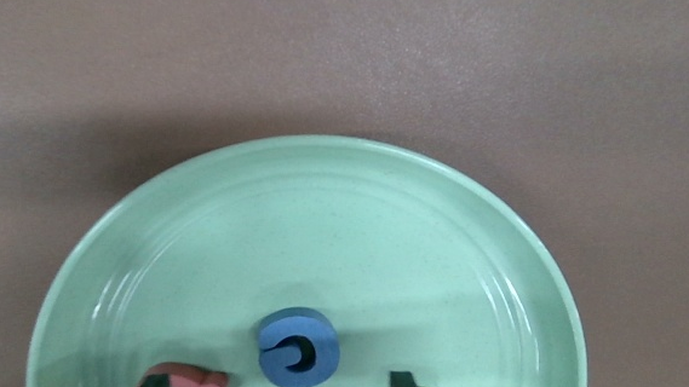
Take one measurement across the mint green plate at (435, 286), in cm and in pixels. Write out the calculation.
Actual span ≈ 18.2 cm
Edges: (37, 323), (578, 318)
Apparent span = √((578 - 37)² + (323 - 318)²) = 541 px
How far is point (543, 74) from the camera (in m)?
0.166
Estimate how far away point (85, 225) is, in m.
0.174
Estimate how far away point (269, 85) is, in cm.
16.4
